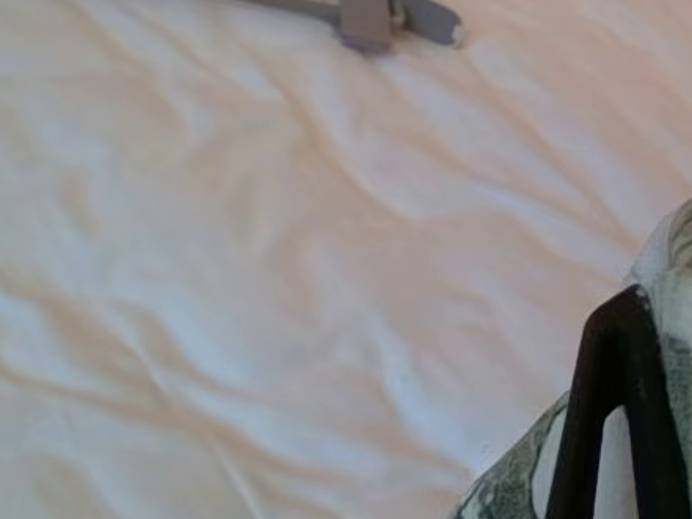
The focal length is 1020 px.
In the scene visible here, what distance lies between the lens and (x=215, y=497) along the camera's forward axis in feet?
1.295

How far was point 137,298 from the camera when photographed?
0.453 metres

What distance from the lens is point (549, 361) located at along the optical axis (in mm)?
473

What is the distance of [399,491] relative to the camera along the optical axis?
1.354 feet

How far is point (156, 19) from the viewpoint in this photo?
0.579 meters

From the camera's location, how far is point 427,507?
410 mm

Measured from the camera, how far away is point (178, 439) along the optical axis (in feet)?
1.343

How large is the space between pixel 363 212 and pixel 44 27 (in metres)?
0.180

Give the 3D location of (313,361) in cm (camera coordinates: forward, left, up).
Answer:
(44.9, 1.3, -4.4)

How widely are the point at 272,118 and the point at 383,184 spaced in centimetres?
6.6

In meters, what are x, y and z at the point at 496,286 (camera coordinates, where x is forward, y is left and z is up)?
(0.500, -0.075, -0.013)

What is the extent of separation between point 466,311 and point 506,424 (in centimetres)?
6.4

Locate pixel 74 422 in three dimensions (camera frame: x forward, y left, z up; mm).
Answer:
(406, 98, -62)

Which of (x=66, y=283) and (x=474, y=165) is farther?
(x=474, y=165)

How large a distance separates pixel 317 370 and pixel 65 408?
99 millimetres

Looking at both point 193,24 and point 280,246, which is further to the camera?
point 193,24

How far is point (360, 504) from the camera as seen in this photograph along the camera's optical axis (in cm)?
40.5

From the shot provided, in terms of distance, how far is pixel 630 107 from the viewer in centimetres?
63.0

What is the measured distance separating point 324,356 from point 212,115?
153 millimetres

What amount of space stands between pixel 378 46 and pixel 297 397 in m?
0.244
